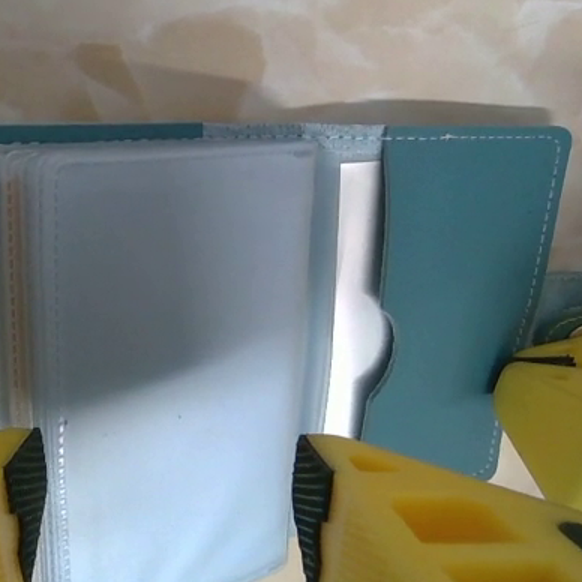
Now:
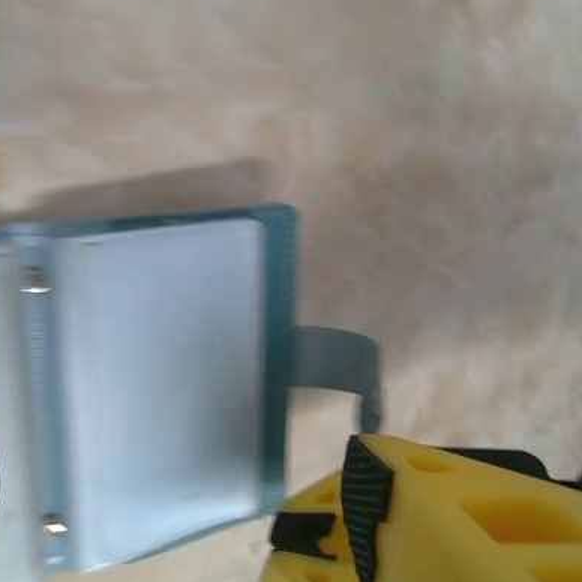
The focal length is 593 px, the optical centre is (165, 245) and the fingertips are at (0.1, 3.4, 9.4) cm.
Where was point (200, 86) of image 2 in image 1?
out of view
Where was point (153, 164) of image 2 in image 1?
[429, 67]
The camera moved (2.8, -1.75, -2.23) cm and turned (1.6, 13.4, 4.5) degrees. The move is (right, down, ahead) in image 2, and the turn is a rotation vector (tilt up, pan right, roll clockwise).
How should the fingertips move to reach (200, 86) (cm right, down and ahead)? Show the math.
Same point in image 1: out of view, so can't triangulate
Depth by eye ~ 17.4 cm
Right of the camera = (x - centre x) * depth / focal length = (200 - 165) * 17.4 / 593 = 1.0 cm
Down from the camera = (y - centre y) * depth / focal length = (86 - 245) * 17.4 / 593 = -4.7 cm
From the fingertips = (right, down, depth) - fingertips = (1.0, -4.7, 17.4) - (0.1, 3.4, 9.4) = (0.9, -8.1, 8.0) cm
Would closing now pinch that exact spot? no
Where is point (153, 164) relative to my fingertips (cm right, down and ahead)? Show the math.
Same point in image 1: (429, 67)
Lens distortion: small
Corrected for the turn = (429, 67) rotated by (-1.6, -13.4, -4.5) degrees = (262, 83)
Parallax in x = 262 - 153 = 109 px
Pixels from centre = 262 - 165 = 97 px
Depth = (focal length * move right - pixels from centre * move ahead) / parallax = (593 * 2.8 - 97 * (-2.23)) / 109 = (1660.4 - (-216.31)) / 109 = 1876.71 / 109 = 17.2 cm
Right of the camera = (x - centre x) * depth / focal length = (153 - 165) * 17.2 / 593 = -0.3 cm
Down from the camera = (y - centre y) * depth / focal length = (164 - 245) * 17.2 / 593 = -2.3 cm
From the fingertips = (right, down, depth) - fingertips = (-0.3, -2.3, 17.2) - (0.1, 3.4, 9.4) = (-0.4, -5.7, 7.8) cm
Would closing now pinch that exact spot? no
